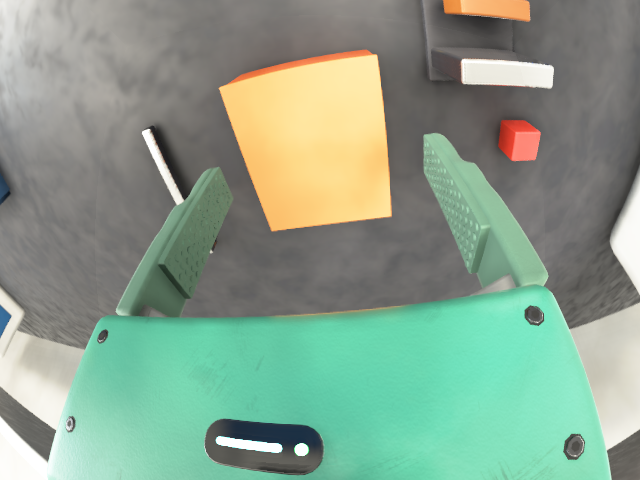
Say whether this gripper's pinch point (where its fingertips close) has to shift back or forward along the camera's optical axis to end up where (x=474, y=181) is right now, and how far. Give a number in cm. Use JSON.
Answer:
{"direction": "back", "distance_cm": 5.1}

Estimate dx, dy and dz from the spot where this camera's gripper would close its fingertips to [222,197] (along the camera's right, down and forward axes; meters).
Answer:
(-0.051, 0.015, 0.001)

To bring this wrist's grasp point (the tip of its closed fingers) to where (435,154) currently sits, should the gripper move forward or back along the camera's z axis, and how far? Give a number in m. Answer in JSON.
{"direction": "back", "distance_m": 0.029}

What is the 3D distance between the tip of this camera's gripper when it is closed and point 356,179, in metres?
0.080

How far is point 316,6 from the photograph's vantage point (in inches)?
6.55

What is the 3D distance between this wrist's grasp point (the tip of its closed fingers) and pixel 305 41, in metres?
0.127

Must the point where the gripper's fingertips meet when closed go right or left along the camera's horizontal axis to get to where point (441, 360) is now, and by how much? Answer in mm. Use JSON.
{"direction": "right", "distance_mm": 18}

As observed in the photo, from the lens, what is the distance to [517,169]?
9.86 inches

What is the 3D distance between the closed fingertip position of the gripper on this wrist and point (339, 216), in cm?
10.2

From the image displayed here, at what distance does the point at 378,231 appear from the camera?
1.049ft

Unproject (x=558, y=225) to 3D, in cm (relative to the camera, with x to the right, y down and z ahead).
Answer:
(32.7, -2.0, 29.7)

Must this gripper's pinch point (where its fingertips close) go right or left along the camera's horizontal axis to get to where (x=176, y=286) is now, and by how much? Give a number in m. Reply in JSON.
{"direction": "left", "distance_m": 0.056}

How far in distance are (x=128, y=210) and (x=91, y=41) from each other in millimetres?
212

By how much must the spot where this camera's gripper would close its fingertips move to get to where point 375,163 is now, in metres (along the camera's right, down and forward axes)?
(0.041, -0.020, 0.064)

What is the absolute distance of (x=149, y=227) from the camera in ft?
1.075

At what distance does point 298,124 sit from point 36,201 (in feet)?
1.494

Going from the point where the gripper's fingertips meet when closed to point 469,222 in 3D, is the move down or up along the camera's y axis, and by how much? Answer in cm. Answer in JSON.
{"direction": "down", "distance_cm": 3.2}

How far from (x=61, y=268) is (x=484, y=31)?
0.738 metres

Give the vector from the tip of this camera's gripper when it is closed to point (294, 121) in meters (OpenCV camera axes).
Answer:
(-0.018, -0.044, 0.043)

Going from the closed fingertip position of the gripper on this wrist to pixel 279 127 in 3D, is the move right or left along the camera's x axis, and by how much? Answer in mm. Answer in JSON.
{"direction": "left", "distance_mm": 29}
